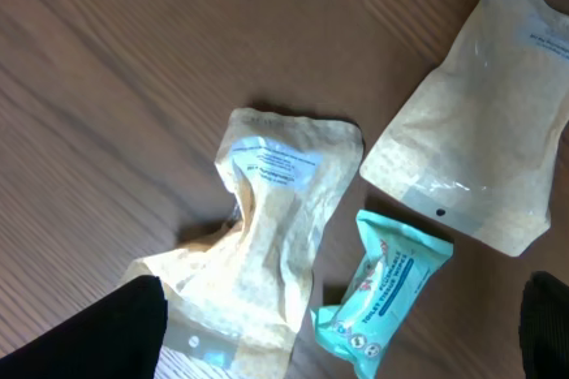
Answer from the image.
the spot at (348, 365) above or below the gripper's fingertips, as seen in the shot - below
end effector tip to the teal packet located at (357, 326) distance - 25 centimetres
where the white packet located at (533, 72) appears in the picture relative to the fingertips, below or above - above
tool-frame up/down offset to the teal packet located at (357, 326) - down: 19 centimetres
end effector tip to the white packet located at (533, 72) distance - 30 centimetres
